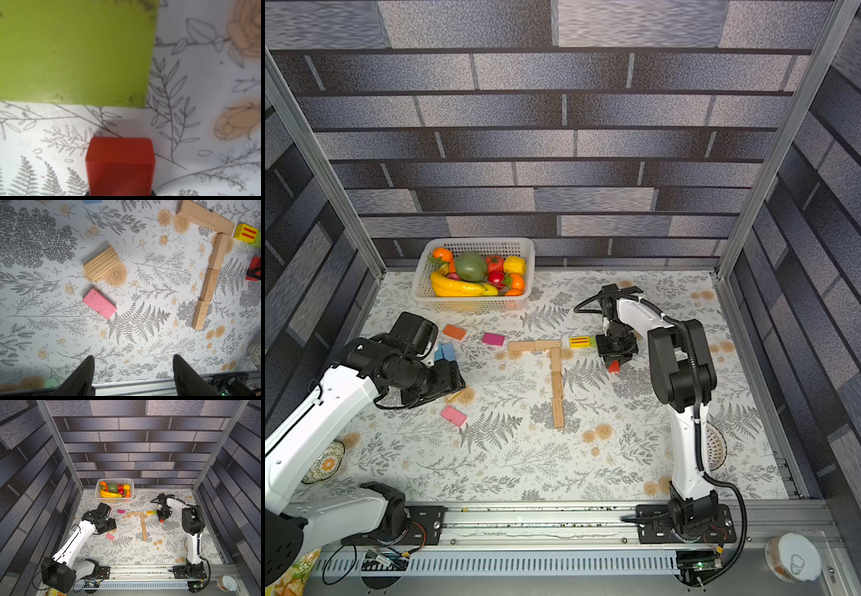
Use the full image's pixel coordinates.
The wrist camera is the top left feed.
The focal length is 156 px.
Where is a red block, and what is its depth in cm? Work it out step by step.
Position in the image: (120, 174)
Endpoints: (89, 186), (151, 188)
Size in the image = sqrt((151 - 89)^2 + (188 - 186)^2) = 62 px
Physical size: about 2.9 cm
Depth = focal length * physical size / size in the image = 156 * 2.9 / 62 = 7.3 cm
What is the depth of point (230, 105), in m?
0.070
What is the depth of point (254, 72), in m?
0.062
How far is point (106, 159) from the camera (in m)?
0.067
